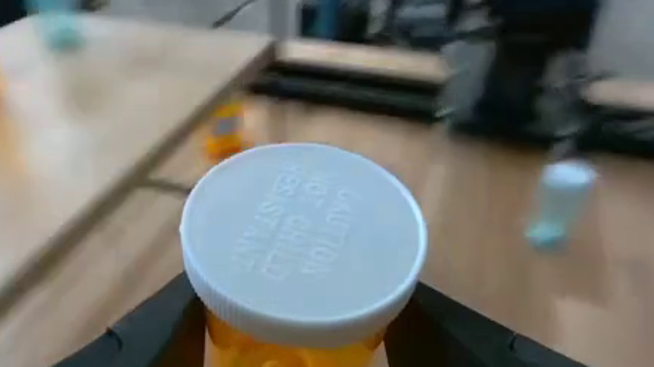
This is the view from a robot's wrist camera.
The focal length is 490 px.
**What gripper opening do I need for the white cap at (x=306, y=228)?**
43 mm

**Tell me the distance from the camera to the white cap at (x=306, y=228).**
87 mm

